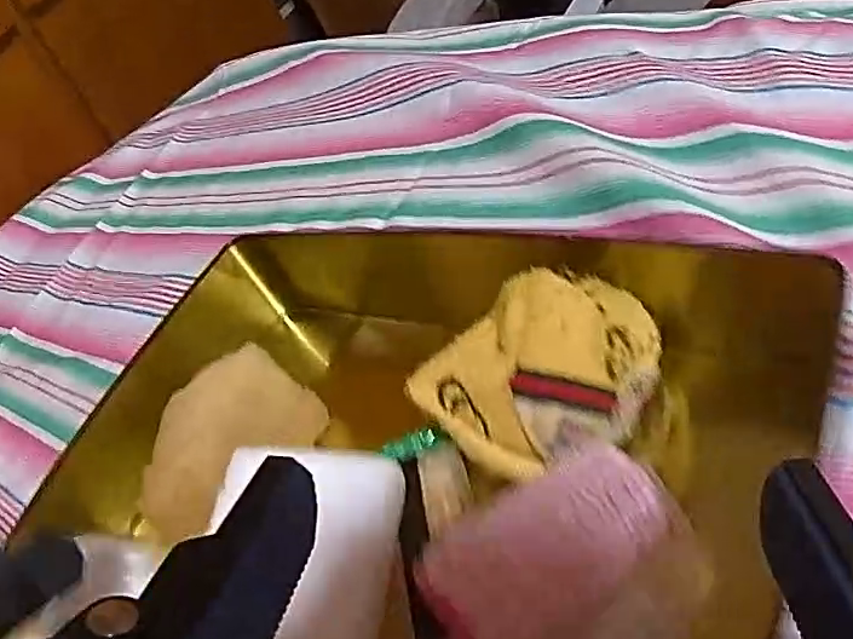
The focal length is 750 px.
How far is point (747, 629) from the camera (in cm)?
17.8
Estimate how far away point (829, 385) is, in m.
0.169
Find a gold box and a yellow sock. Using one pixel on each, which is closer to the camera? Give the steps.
Gold box: pixel (284, 298), depth: about 34.5 cm
Yellow sock: pixel (551, 369), depth: about 21.1 cm
Comparison: 21.1 < 34.5
Closer: yellow sock
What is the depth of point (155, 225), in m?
0.495
